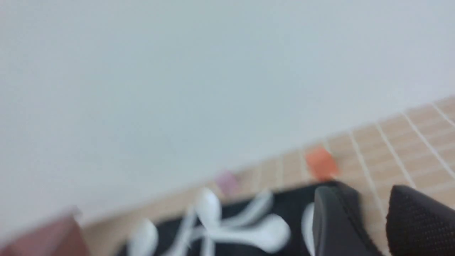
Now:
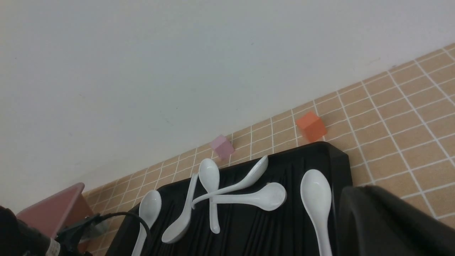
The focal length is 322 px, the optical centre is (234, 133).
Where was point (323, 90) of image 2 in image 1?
[335, 129]
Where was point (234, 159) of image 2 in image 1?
[238, 195]
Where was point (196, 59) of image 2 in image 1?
[206, 90]
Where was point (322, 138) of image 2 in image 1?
[332, 175]
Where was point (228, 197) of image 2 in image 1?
[226, 235]
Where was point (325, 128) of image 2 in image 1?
[335, 165]
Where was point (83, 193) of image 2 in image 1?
[81, 225]
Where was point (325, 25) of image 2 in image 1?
[337, 62]
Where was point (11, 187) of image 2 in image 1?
[12, 214]
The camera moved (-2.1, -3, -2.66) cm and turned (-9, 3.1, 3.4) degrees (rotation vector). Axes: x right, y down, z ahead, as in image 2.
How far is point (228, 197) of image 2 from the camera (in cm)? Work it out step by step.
Same point in image 1: (226, 235)
Lens distortion: small
Corrected for the turn = (226, 235) rotated by (9, -3.1, -3.4) degrees = (214, 183)
Parallax in x = 214 − 228 = -14 px
Pixels from centre = 214 − 234 = -20 px
Depth = (focal length × move right − pixels from centre × move ahead) ÷ parallax = (322 × (-2.1) − (-20) × (-2.66)) ÷ (-14) = (-676.2 − 53.2) ÷ (-14) = -729.4 ÷ (-14) = 52.1 cm
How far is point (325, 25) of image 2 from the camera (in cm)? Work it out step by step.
Same point in image 1: (337, 62)
Lens distortion: small
Corrected for the turn = (337, 62) rotated by (9, -3.1, -3.4) degrees = (317, 2)
Parallax in y = 2 − 25 = -23 px
Pixels from centre = 2 − 133 = -131 px
Depth = (focal length × move down − pixels from centre × move ahead) ÷ parallax = (322 × (-3) − (-131) × (-2.66)) ÷ (-23) = (-966 − 348.46) ÷ (-23) = -1314.46 ÷ (-23) = 57.2 cm
